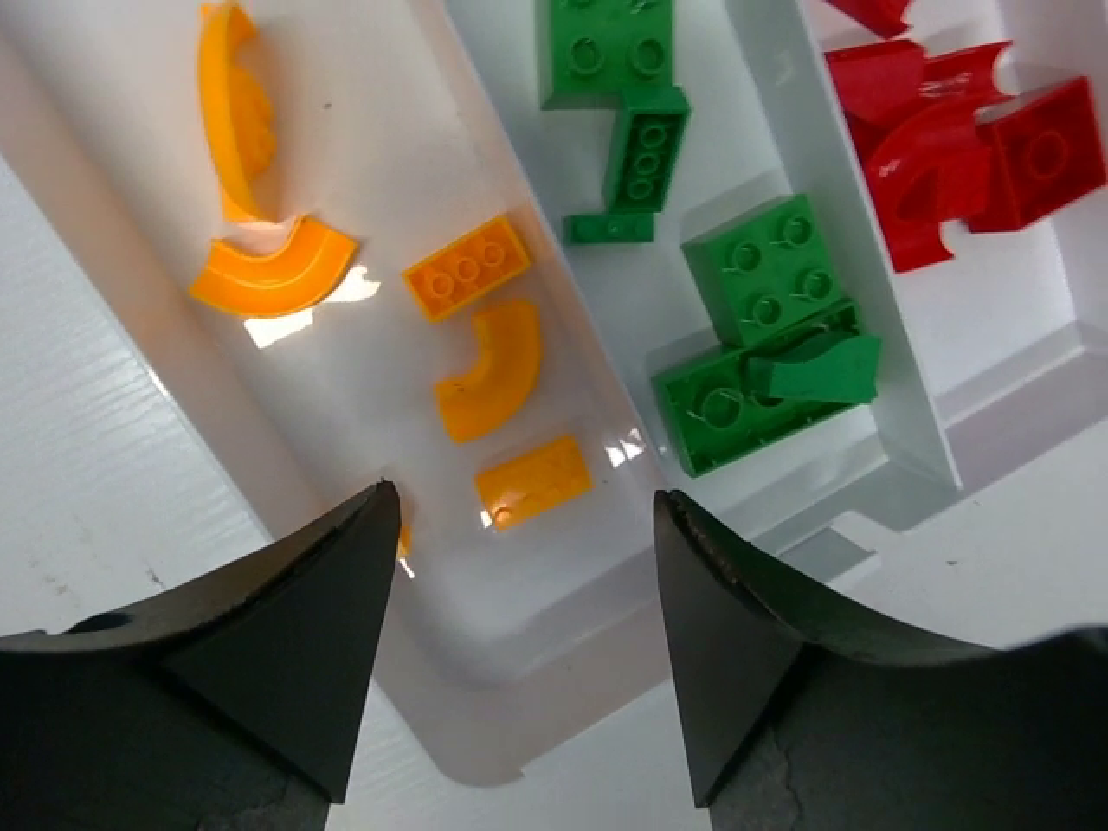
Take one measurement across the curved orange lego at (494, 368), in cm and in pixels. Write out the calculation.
Physical size: about 4.5 cm
Edge pixels: (455, 441), (529, 303)
Apparent size = sqrt((529 - 455)^2 + (441 - 303)^2) = 157 px
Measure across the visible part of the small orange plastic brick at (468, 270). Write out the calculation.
Physical size: about 1.6 cm
Edge pixels: (453, 244), (483, 295)
Apparent size = sqrt((483 - 453)^2 + (295 - 244)^2) = 59 px
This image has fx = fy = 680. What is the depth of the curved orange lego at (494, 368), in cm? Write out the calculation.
Distance = focal length * physical size / apparent size = 680 * 4.5 / 157 = 19.5 cm
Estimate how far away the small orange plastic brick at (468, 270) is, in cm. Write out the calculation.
Distance = focal length * physical size / apparent size = 680 * 1.6 / 59 = 18.4 cm
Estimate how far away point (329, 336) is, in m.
0.19
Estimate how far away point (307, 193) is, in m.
0.18
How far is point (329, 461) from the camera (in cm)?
19.5
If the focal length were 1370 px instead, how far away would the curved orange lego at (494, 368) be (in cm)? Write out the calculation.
Distance = focal length * physical size / apparent size = 1370 * 4.5 / 157 = 39.3 cm
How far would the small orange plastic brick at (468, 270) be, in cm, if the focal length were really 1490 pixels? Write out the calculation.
Distance = focal length * physical size / apparent size = 1490 * 1.6 / 59 = 40.4 cm
